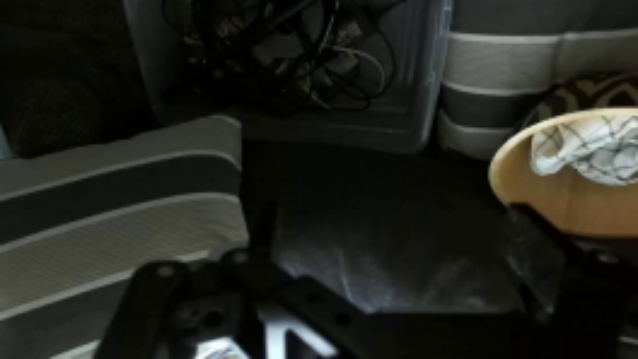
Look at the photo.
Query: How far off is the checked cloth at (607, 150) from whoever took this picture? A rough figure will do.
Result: about 65 cm
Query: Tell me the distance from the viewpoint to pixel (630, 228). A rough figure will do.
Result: about 67 cm
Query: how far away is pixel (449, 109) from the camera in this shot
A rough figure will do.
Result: about 75 cm
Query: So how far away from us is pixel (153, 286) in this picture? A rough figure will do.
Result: about 10 cm
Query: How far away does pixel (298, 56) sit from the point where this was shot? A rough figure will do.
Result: about 84 cm
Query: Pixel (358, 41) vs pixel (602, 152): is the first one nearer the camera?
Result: no
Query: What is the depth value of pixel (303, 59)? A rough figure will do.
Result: about 84 cm
